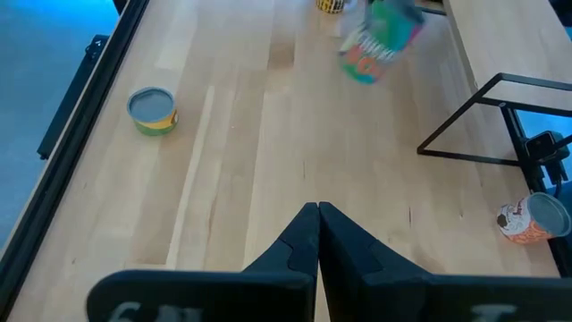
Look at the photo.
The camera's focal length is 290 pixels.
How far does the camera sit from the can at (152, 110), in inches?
16.4 in.
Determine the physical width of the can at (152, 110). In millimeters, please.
58 mm.
